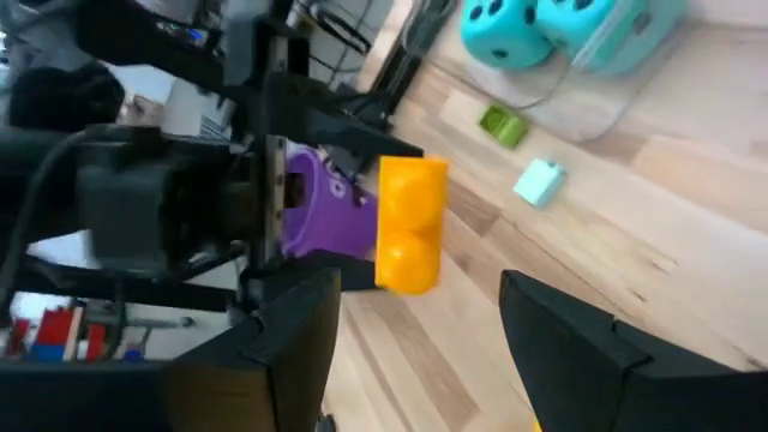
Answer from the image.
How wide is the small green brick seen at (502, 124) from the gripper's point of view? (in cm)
~3.2 cm
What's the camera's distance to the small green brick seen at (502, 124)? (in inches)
~16.9 in
